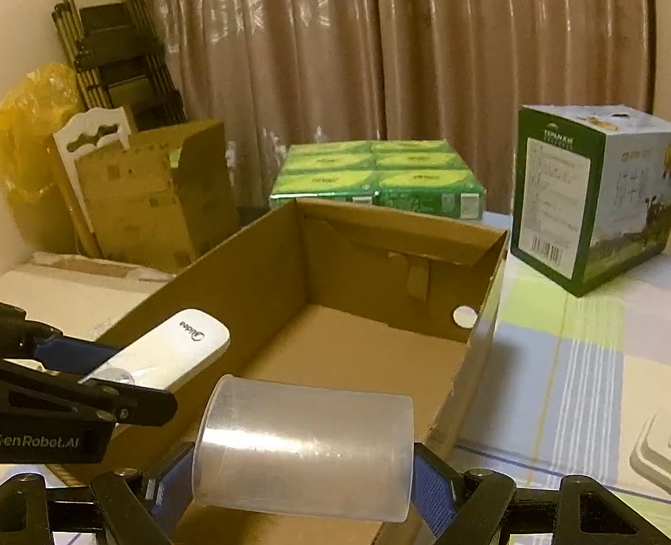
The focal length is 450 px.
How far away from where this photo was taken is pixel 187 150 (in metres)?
1.10

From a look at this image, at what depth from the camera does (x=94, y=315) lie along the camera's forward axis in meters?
1.03

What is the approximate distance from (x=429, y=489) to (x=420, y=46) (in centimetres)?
147.1

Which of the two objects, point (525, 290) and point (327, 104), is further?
point (327, 104)

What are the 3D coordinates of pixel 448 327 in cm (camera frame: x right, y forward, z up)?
(11.0, 42.6, -5.2)

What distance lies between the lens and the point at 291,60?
60.61 inches

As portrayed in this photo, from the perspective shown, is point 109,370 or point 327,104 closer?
point 109,370

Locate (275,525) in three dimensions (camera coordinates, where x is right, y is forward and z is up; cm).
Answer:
(-4.0, 27.1, -17.3)

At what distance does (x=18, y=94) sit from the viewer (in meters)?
1.13

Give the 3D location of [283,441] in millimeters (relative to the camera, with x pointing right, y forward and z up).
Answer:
(-15, 124, -49)

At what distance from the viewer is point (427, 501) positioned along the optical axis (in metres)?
0.11

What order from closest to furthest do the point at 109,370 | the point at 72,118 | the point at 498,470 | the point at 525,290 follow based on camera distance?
1. the point at 109,370
2. the point at 498,470
3. the point at 525,290
4. the point at 72,118

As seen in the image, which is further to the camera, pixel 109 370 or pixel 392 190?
pixel 392 190

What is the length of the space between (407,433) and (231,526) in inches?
8.41

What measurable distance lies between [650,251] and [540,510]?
0.64 metres

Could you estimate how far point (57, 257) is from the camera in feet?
4.42

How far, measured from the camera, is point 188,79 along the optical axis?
175.9 centimetres

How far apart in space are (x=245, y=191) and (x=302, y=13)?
81.3 cm

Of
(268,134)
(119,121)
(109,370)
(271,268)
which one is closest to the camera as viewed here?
(109,370)

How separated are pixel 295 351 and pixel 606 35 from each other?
4.574 ft

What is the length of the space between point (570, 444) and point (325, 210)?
0.31 metres

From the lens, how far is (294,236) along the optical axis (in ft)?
1.49

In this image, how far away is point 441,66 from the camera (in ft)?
4.29
